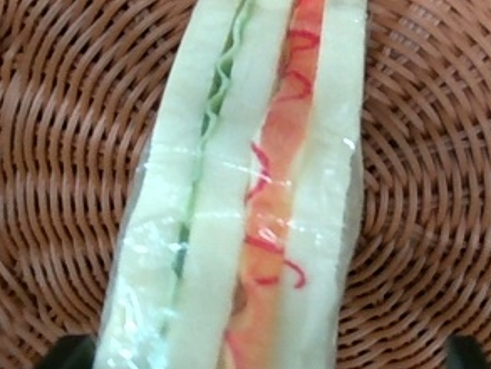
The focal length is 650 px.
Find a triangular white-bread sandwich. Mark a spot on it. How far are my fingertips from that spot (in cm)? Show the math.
Where the fingertips would meet: pixel (274, 351), depth ≈ 16.3 cm
Triangular white-bread sandwich: pixel (238, 265), depth ≈ 13.8 cm
Ahead = object depth - fingertip depth = 13.8 - 16.3 = -2.5 cm
Right of the fingertips ≈ -0.6 cm
Down from the fingertips ≈ -2.6 cm
Straight-line distance = sqrt(ahead^2 + right^2 + down^2) = sqrt((-2.5)^2 + (-0.6)^2 + (-2.6)^2) = 3.7 cm
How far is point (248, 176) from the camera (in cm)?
14.5
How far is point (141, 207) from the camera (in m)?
0.14
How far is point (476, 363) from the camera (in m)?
0.13
